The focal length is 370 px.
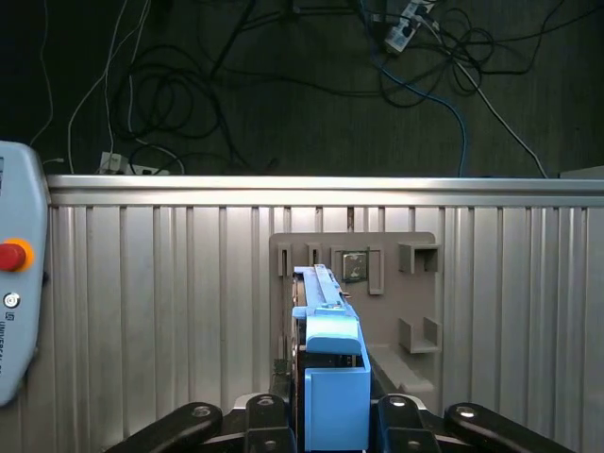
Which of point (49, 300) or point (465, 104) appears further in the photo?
point (465, 104)

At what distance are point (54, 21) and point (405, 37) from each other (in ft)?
3.736

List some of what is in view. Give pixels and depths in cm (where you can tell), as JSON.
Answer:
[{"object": "red button", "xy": [12, 255]}, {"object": "disk", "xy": [333, 373], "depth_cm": 11.1}, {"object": "grey fixture plate", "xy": [415, 311], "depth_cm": 46.4}]

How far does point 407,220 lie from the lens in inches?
18.45

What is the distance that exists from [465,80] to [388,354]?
45.75 inches

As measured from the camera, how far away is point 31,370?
441 mm

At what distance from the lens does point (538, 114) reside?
128.6 centimetres

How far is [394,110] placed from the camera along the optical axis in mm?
1265

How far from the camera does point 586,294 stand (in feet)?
1.598

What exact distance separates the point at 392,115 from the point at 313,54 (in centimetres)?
33.3

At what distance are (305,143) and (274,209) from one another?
0.836 meters

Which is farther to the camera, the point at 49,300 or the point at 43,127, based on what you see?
the point at 43,127

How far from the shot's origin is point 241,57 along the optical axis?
4.010ft

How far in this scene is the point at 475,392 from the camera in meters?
0.480

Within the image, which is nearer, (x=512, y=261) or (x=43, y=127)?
(x=512, y=261)

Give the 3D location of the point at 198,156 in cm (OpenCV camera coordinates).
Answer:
(-33.9, -24.8, 122.5)

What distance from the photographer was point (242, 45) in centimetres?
122.0

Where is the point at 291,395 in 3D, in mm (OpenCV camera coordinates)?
(-4, 54, 123)
